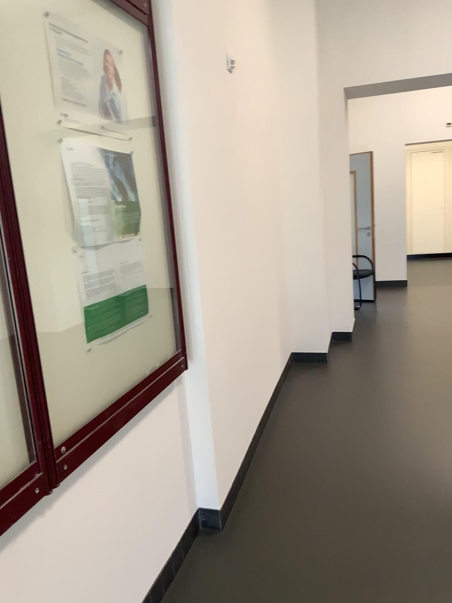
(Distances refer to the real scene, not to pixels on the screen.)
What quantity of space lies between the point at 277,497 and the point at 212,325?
94 centimetres

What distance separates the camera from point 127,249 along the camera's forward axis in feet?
5.61

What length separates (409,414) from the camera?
329 centimetres

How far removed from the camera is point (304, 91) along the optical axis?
4.12 m

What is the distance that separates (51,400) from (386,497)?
180 centimetres

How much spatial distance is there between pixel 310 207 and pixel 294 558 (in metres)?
2.97

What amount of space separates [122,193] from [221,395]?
45.3 inches

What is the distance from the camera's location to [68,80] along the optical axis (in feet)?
4.59

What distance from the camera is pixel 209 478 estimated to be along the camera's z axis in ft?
7.45

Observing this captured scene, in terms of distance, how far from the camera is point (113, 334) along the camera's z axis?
161 centimetres

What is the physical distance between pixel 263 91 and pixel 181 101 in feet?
6.06

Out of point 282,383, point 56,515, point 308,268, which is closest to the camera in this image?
point 56,515

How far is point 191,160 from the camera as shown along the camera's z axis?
82.0 inches

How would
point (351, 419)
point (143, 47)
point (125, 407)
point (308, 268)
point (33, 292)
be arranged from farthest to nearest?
point (308, 268) → point (351, 419) → point (143, 47) → point (125, 407) → point (33, 292)

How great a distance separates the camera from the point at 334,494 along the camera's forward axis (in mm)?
2482

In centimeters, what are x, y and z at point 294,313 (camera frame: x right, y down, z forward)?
(59, 12, 440)

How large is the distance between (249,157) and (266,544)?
219 centimetres

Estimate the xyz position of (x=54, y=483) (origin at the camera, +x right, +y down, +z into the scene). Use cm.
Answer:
(-44, 46, 127)

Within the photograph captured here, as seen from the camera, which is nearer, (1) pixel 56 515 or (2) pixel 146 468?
(1) pixel 56 515

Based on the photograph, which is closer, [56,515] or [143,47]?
[56,515]

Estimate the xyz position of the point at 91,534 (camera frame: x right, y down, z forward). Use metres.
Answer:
(-0.41, 0.71, 1.51)

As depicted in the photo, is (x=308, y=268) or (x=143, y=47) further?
(x=308, y=268)

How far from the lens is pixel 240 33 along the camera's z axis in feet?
9.81
